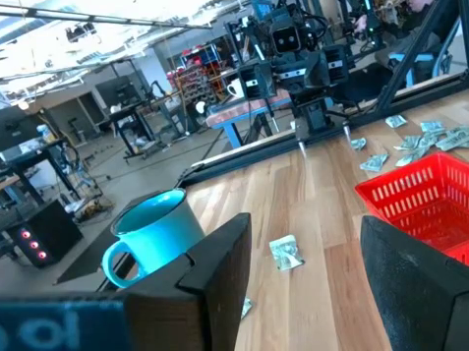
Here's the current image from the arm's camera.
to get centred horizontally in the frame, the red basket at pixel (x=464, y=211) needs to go left.
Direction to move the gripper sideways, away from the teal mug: right.
